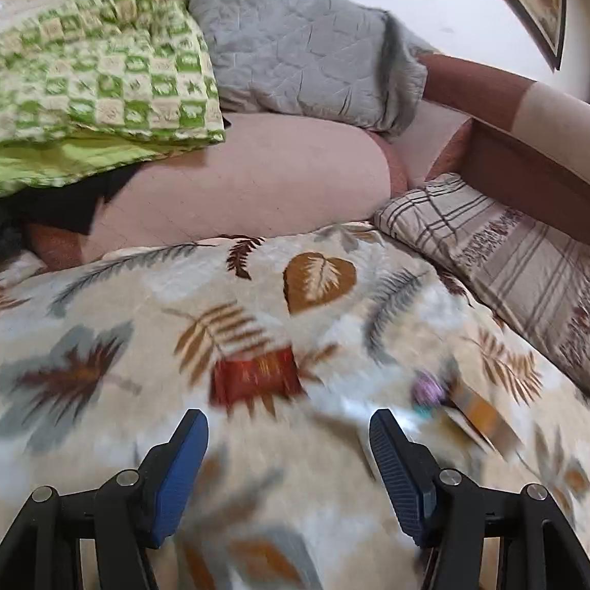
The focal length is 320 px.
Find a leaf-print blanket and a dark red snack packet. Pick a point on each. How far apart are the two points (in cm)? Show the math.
Leaf-print blanket: at (31, 377), depth ≈ 22.1 cm
Dark red snack packet: at (270, 372), depth ≈ 29.3 cm
Offset across the image ≈ 22.5 cm
Depth offset = 29.3 − 22.1 = 7.2 cm
Distance = √(offset across the image² + depth offset²) = √(22.5² + 7.2²) = 23.6 cm
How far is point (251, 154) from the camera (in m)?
0.459
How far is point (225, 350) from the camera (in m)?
0.303
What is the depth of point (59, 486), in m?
0.163
